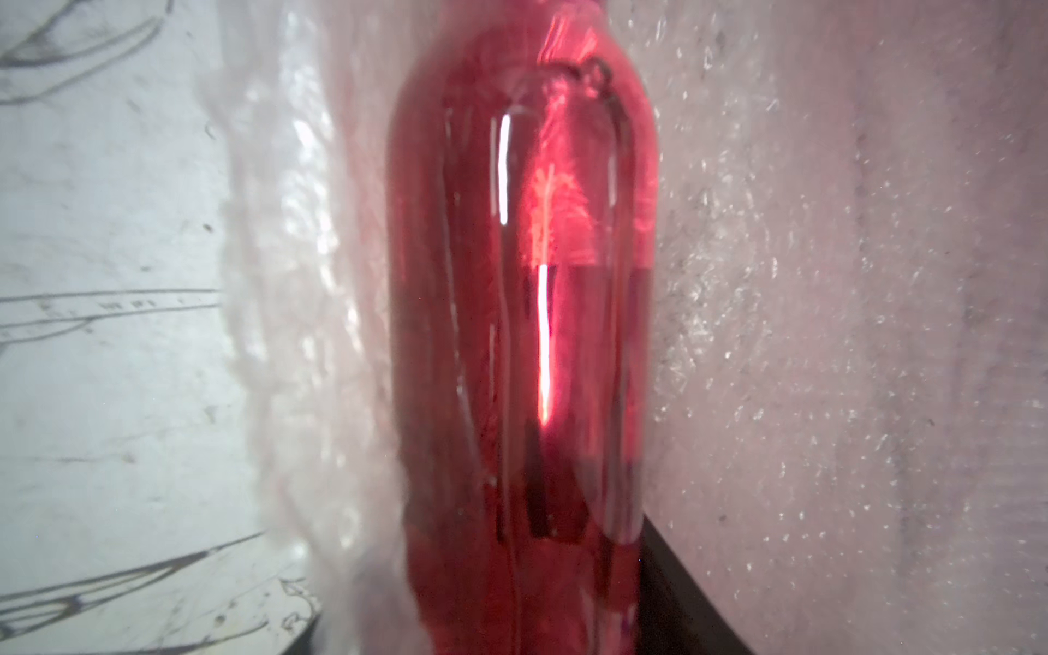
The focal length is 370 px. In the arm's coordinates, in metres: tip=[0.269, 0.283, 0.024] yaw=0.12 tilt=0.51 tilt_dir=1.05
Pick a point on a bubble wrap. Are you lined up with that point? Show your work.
Bubble wrap: pixel (846, 501)
Going straight down, the gripper lands at: (500, 496)
Gap right in the picture: about 0.155 m
Gap up in the picture: about -0.025 m
Picture right, in the arm's axes = (cos(yaw), sin(yaw)) = (cos(0.12), sin(0.12)) = (0.993, 0.120)
Picture up, in the arm's axes = (-sin(yaw), cos(yaw)) = (-0.120, 0.993)
Move = gap right * picture right + gap up * picture up = 0.155 * (0.993, 0.120) + (-0.025) * (-0.120, 0.993) = (0.157, -0.006) m
Target = tip + move = (0.269, 0.283) + (0.157, -0.006) = (0.426, 0.277) m
Length of the move = sqrt(0.157^2 + (-0.006)^2) = 0.157 m
Lined up (within 0.02 m)? 0.157 >= 0.02, so no
